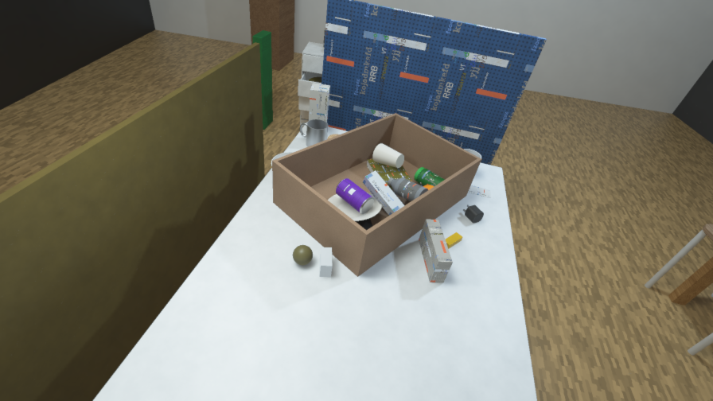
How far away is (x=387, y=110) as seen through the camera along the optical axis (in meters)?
1.783

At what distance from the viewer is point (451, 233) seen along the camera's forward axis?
3.952ft

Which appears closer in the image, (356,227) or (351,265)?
(356,227)

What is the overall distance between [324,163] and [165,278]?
0.679 m

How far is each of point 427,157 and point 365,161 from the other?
0.813 ft

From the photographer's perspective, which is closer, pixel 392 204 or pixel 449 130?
pixel 392 204

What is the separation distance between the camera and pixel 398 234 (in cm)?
106.6

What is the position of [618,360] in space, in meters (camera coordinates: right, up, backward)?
(1.169, -0.715, -1.605)

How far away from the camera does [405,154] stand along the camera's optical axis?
4.910 ft

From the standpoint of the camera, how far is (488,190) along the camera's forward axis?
142.4cm

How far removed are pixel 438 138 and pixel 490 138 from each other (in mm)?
527

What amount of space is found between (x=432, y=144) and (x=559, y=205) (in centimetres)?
155.8

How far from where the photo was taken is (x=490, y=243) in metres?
1.191

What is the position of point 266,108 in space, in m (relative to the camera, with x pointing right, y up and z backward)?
(-0.659, 0.677, -2.650)

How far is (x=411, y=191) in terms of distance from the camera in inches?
47.90

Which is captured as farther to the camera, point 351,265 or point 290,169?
point 290,169

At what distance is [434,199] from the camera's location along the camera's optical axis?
113.0cm
